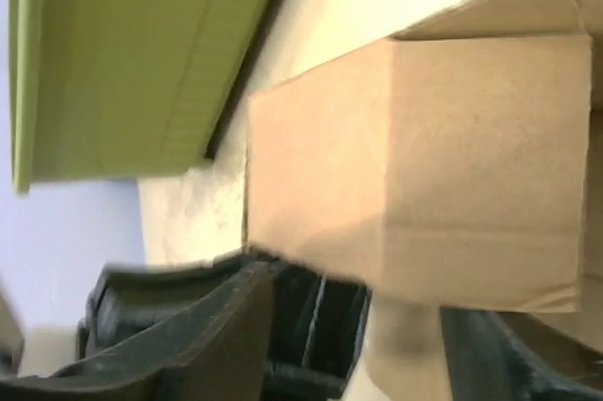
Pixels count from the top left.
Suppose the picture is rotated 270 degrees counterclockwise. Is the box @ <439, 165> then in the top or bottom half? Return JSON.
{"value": "bottom"}
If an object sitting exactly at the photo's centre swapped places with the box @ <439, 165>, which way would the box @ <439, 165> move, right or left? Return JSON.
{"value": "left"}
